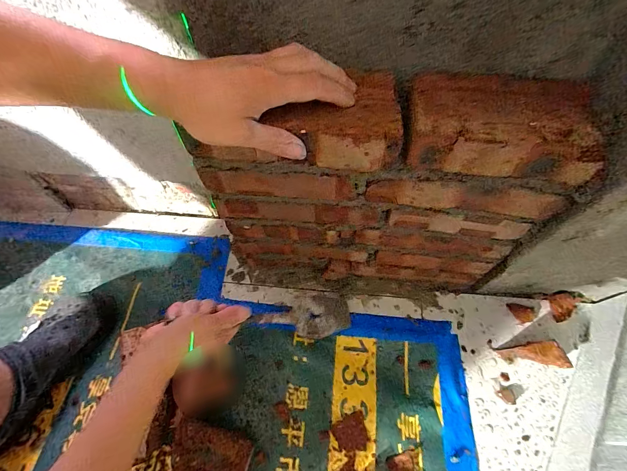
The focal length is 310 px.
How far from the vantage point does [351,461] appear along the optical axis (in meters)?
0.437

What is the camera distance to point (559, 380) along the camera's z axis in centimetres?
47.0

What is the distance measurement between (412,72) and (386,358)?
41.1cm

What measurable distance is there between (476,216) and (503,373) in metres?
0.287

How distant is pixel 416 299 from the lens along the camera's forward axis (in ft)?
1.811

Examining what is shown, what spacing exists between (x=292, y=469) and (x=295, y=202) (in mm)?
379

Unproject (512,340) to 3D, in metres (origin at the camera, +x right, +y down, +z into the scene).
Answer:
(0.330, 0.174, 0.508)

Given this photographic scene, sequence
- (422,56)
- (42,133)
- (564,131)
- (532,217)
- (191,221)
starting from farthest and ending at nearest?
(191,221) > (42,133) > (532,217) > (422,56) > (564,131)

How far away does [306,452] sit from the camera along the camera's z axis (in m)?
0.446

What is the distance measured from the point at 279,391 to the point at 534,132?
473 mm

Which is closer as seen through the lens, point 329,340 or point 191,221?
point 329,340

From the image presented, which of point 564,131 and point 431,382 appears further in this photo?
point 431,382

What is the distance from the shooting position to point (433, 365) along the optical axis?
1.596 ft

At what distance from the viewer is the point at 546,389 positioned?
0.465 m

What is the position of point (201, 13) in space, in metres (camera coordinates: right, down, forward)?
(-0.109, -0.217, 0.299)

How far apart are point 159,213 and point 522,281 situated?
2.329 ft

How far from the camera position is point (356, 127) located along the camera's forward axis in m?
0.285

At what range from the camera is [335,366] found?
1.620ft

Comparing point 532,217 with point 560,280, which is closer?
point 532,217

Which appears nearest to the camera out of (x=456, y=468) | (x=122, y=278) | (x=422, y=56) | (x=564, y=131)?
(x=564, y=131)

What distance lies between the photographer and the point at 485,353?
0.496 meters

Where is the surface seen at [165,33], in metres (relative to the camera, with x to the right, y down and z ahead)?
(-0.155, -0.211, 0.320)

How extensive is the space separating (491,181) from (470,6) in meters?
0.159
